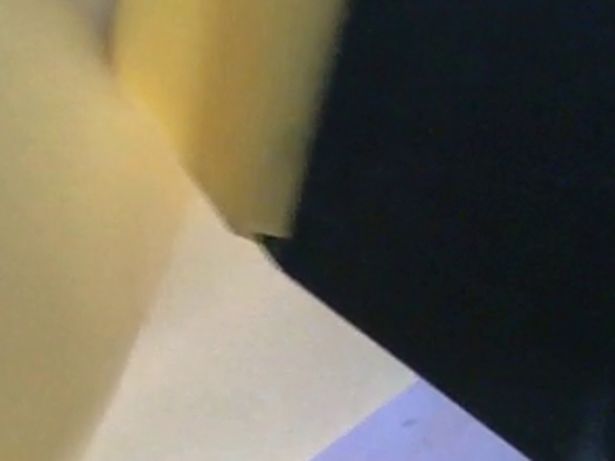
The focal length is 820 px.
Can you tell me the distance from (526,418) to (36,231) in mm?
61

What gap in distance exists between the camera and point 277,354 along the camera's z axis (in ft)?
0.435

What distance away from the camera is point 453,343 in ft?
0.232

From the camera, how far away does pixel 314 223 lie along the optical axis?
0.237ft

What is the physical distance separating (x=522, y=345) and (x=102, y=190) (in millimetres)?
57

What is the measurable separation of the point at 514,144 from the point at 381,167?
0.011 metres

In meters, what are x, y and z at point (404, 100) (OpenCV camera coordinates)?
(0.008, -0.011, 0.069)

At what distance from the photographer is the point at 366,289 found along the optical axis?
0.236ft

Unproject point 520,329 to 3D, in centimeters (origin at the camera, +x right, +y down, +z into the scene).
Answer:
(1.8, 0.8, 6.9)

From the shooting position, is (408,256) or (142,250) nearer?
(408,256)

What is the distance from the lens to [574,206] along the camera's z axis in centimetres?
6.7

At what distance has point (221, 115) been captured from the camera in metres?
0.077

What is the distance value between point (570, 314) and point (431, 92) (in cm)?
2.1

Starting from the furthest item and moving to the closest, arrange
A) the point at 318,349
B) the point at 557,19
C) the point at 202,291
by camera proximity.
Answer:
the point at 318,349 > the point at 202,291 > the point at 557,19

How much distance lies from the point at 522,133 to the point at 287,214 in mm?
21

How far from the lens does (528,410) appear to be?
70 millimetres

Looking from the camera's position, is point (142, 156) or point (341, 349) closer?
point (142, 156)

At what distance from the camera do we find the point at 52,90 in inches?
3.73

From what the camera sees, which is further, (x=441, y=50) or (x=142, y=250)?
(x=142, y=250)

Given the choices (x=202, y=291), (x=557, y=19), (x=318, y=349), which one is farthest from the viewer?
(x=318, y=349)

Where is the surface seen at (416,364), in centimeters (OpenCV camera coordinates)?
(0.9, 1.2, 7.2)

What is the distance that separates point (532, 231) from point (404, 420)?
10.0 centimetres

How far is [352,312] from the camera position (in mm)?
73
